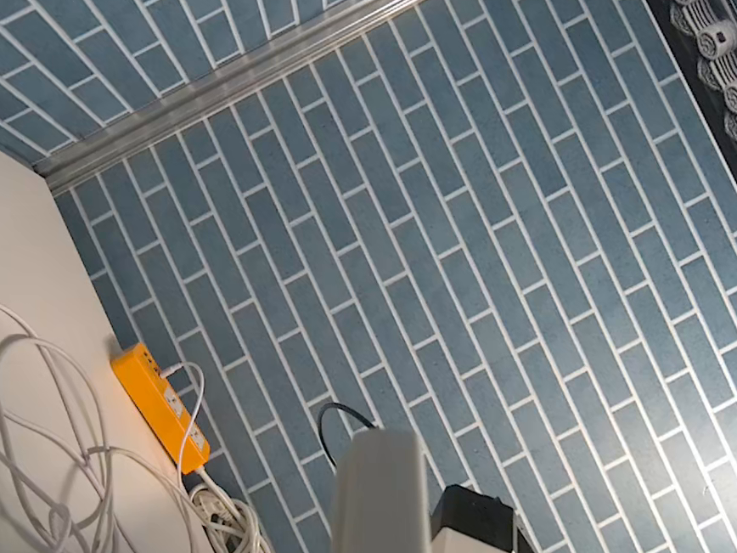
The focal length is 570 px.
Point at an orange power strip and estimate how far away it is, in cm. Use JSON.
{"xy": [145, 386], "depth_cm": 66.3}
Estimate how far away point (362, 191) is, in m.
0.77
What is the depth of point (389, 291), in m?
0.77
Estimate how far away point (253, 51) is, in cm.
74.2
